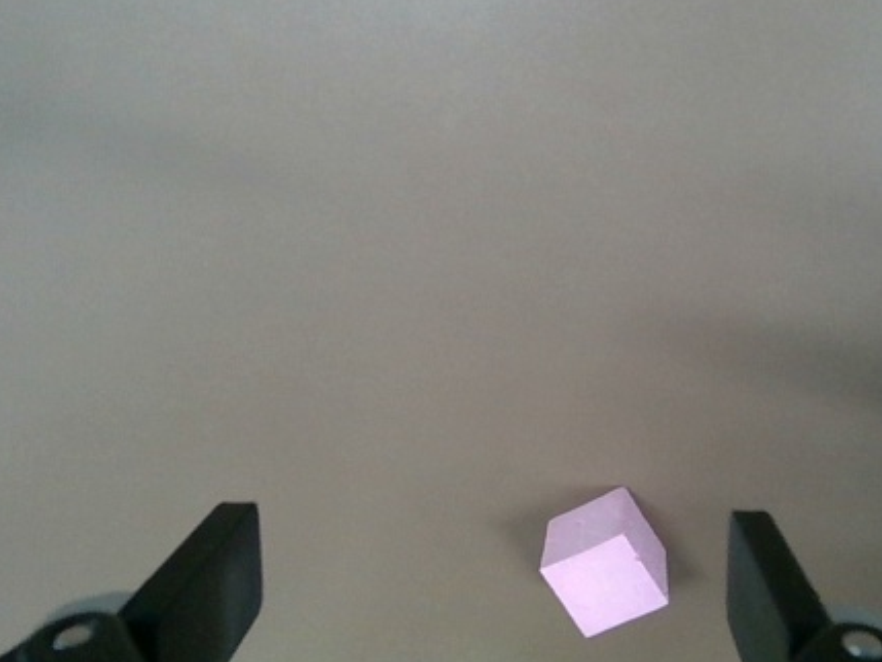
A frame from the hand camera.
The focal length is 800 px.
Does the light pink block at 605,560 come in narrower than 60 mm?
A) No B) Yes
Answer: A)
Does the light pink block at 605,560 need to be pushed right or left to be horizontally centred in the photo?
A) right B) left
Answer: B)
